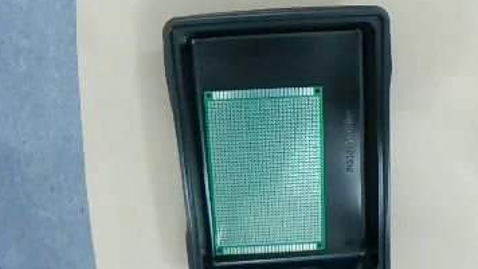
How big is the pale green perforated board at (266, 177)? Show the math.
True size ≈ 11.7 cm
Opposite edges: (263, 89), (270, 251)
Apparent size = √((270 - 263)² + (251 - 89)²) = 162 px
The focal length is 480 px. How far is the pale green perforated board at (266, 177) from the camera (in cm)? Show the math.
Depth = focal length · true size / apparent size = 480 · 11.7 / 162 = 34.7 cm
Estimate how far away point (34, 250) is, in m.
1.269
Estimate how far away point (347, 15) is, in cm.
28.0
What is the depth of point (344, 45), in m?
0.311
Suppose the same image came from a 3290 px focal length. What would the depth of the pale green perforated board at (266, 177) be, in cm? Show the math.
Depth = focal length · true size / apparent size = 3290 · 11.7 / 162 = 237.6 cm
